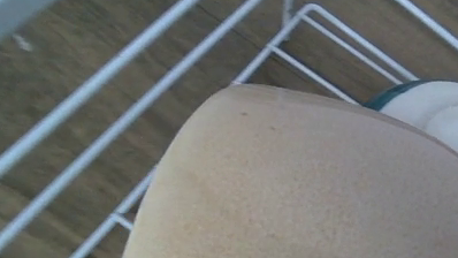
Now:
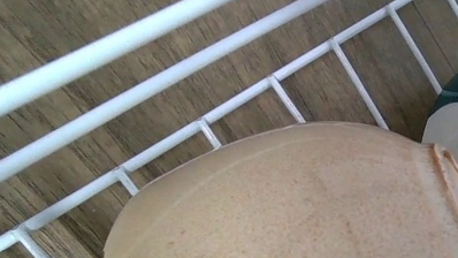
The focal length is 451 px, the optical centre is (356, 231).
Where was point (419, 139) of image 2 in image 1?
hidden
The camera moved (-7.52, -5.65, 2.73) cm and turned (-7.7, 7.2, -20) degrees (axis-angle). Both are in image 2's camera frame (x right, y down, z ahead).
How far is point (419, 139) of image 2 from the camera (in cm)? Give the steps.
In image 1: hidden, so can't triangulate
Depth by eye ≈ 20.0 cm
